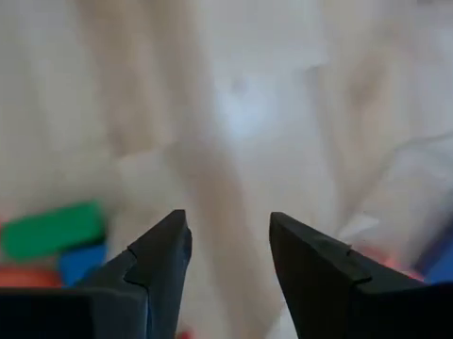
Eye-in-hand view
**Question:** Which way should the green block near 39,234 slide to reach the nearer side edge of the photo, right or left?
**Answer:** left

**Question:** Would the centre of the photo get closer to the green block near 39,234 if the green block near 39,234 were nudged slightly leftward?
**Answer:** no

